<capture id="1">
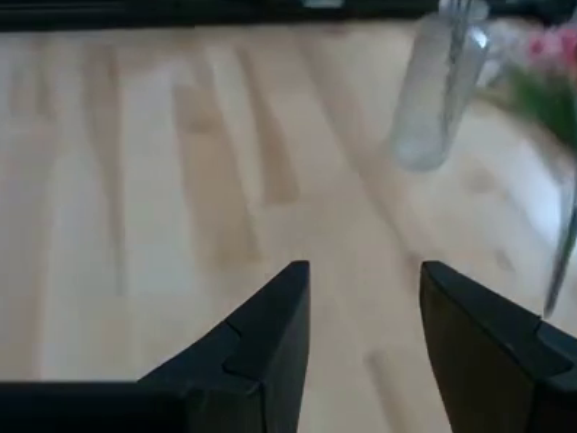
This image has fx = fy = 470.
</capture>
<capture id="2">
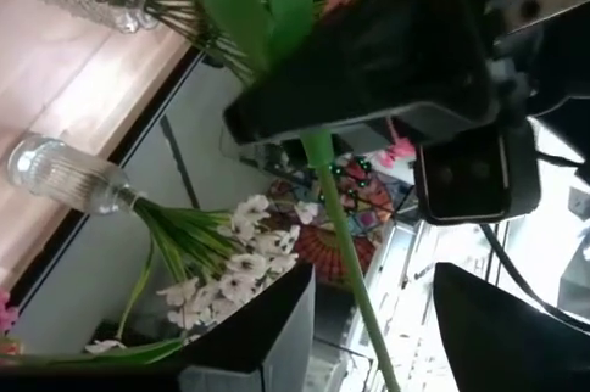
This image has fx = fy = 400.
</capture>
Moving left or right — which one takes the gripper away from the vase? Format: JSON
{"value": "right"}
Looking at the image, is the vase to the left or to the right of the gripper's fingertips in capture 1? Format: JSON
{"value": "right"}
